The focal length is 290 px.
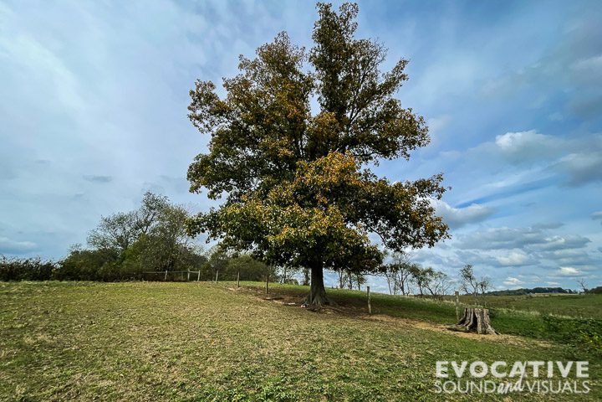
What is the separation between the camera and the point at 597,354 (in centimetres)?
927

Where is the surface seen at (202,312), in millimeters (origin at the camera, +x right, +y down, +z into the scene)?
(-4021, 4568, 12055)

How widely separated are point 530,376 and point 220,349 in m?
7.75

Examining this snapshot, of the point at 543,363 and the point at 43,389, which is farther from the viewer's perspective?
the point at 543,363

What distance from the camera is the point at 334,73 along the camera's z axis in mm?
18969

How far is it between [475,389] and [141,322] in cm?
965

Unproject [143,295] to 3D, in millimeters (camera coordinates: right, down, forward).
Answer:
(-8524, 5087, 15930)

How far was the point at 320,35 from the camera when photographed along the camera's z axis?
18891mm

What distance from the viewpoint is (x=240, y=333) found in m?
9.14

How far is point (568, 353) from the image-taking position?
31.1 ft

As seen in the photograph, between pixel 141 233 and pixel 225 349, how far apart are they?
48.1 metres

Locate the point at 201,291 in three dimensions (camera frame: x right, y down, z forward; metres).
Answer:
(-6.58, 6.02, 19.55)

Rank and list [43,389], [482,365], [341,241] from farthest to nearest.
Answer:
[341,241]
[482,365]
[43,389]

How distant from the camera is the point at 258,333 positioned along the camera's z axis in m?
9.30

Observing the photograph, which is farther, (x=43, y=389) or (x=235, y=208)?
(x=235, y=208)

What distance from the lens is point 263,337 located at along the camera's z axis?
29.0ft

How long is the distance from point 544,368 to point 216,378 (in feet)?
28.4

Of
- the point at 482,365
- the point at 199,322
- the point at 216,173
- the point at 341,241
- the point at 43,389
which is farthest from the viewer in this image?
the point at 216,173

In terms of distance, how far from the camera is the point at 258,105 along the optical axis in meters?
17.7

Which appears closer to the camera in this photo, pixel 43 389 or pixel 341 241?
pixel 43 389

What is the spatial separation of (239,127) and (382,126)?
352 inches

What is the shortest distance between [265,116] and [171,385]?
14587 mm

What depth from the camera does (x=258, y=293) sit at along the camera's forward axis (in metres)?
22.9
